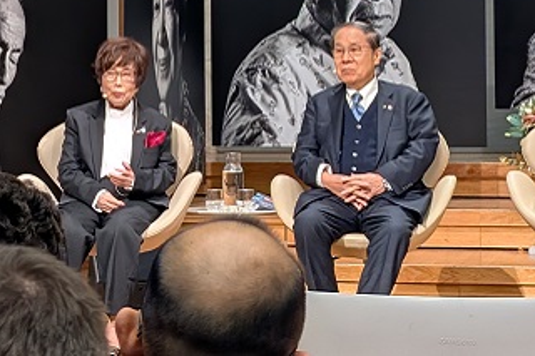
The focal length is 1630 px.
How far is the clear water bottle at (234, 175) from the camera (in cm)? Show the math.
Edges: (232, 151), (232, 206)
True size ≈ 27.1 cm
Size in pixels = 206 − 151 = 55 px
Distance = focal length × true size / size in pixels = 1630 × 27.1 / 55 = 803.1 cm
